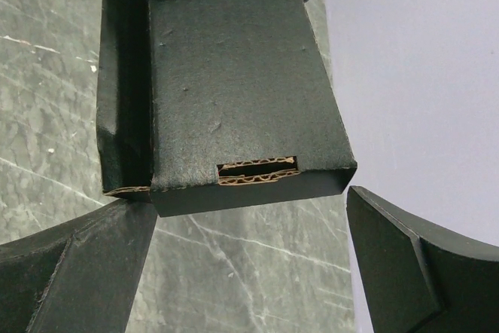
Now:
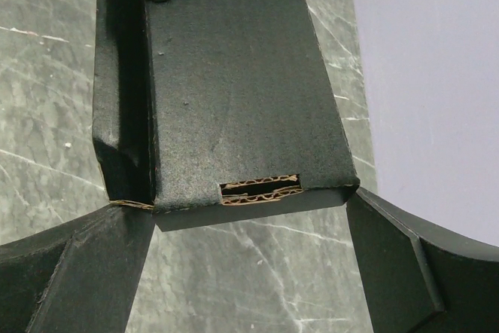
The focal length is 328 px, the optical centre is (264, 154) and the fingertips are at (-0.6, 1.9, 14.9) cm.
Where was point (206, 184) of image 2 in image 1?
[203, 164]
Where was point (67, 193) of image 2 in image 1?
[46, 198]
